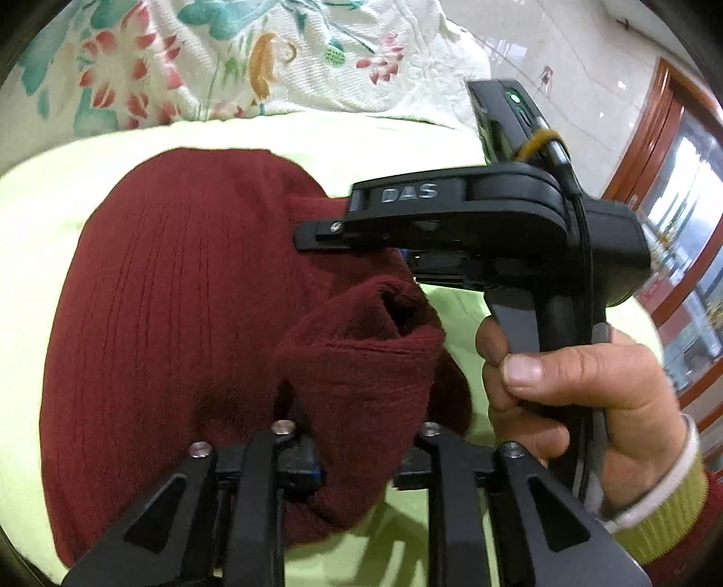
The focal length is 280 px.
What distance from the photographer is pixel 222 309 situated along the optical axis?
0.118 m

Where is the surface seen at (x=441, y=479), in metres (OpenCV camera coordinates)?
(0.023, 0.046, 0.061)

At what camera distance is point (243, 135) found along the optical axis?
1.042 feet

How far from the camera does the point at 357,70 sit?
39.0 centimetres

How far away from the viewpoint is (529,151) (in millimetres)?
85

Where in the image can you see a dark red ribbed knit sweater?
(181, 316)

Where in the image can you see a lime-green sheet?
[45,194]

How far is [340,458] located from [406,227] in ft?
0.281

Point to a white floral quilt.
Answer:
[271,59]

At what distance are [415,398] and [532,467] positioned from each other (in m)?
0.048

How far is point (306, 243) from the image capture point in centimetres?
15.0

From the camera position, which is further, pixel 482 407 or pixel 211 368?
pixel 482 407

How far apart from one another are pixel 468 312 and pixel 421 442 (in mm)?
172

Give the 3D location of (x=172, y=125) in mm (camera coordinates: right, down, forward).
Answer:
(-272, -265, 288)

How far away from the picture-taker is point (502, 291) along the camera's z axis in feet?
0.366

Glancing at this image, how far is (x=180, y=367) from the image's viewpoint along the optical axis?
0.325ft

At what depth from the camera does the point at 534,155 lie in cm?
8.5

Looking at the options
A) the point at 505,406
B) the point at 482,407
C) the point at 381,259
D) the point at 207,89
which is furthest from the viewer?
the point at 207,89

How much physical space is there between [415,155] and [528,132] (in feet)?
1.191

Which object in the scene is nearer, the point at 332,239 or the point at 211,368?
the point at 211,368
